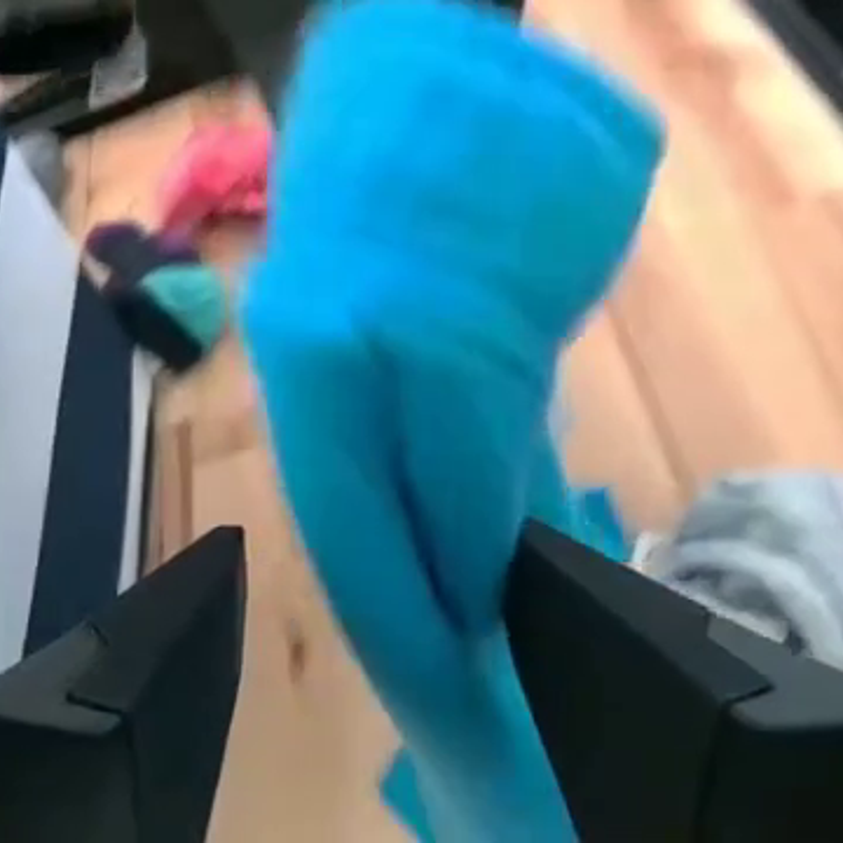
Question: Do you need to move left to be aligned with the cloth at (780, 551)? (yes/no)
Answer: No.

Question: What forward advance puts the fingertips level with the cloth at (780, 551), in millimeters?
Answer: That'd be 131 millimeters.

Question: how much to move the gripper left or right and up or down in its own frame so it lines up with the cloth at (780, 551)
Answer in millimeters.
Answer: Go 150 millimeters to the right and 71 millimeters down.

